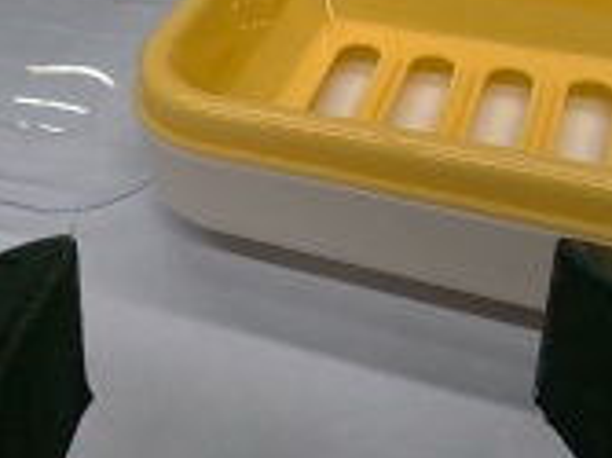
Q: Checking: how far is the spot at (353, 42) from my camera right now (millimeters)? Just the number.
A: 195
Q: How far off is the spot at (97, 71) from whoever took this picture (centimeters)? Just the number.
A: 20.8
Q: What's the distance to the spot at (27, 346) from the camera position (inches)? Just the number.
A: 3.0
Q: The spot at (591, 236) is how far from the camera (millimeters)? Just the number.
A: 124
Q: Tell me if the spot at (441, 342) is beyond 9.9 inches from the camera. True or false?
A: false
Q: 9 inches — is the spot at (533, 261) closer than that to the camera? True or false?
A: true
